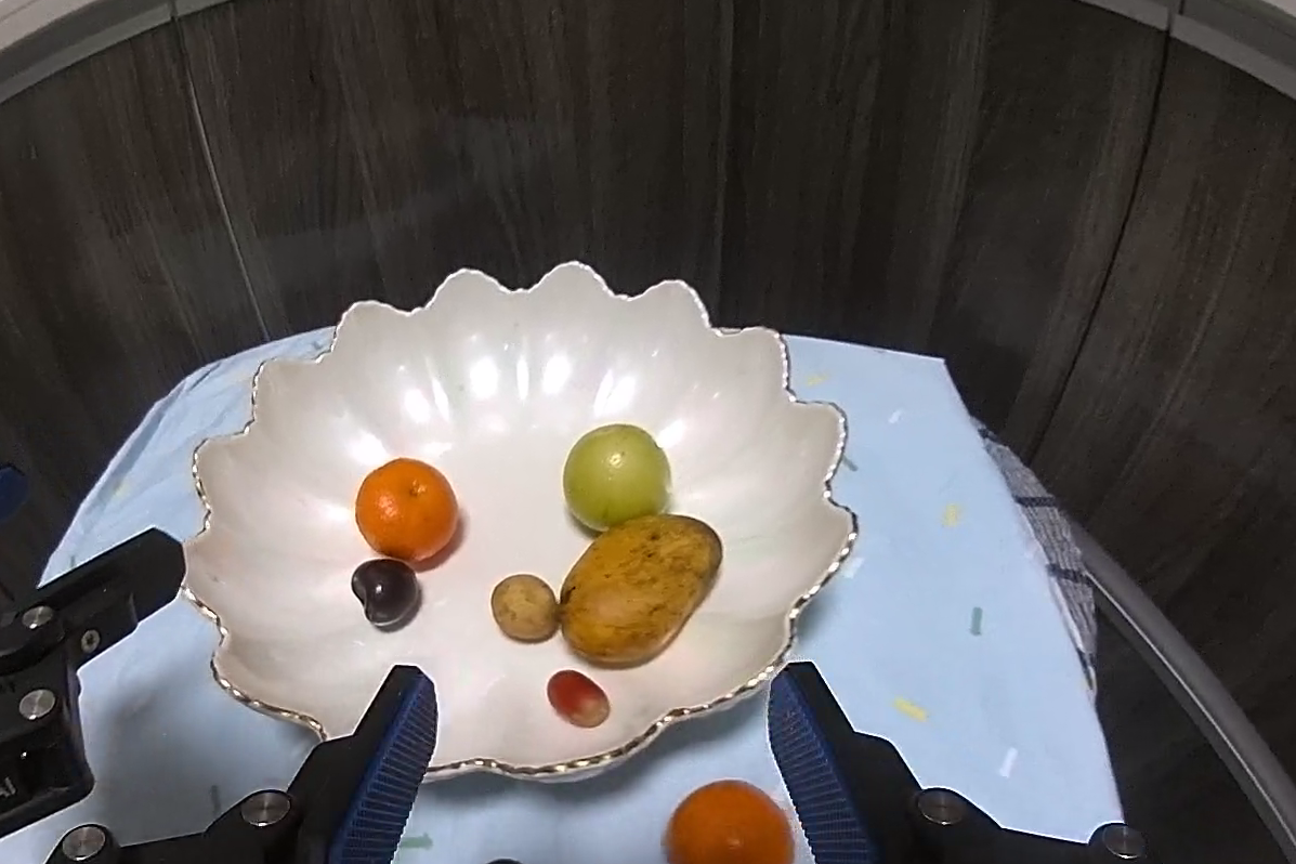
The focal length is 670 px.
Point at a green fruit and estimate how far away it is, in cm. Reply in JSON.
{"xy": [618, 470], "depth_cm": 27.9}
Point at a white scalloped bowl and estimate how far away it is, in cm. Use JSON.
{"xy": [485, 382], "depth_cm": 36.2}
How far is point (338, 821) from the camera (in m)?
0.071
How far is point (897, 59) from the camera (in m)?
0.343
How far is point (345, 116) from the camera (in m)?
0.405
